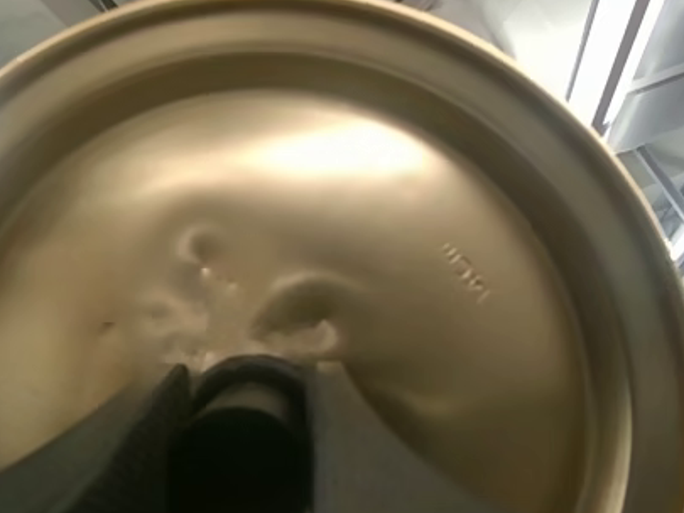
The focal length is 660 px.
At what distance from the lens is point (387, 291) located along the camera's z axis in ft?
0.47

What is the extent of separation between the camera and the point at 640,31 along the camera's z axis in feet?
6.45

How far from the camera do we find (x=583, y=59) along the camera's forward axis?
2.09m

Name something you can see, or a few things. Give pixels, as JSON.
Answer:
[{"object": "black knob", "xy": [240, 461]}, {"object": "lid", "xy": [451, 259]}]

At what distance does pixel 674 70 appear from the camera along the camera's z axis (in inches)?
94.79

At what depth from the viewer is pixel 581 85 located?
2.21 meters
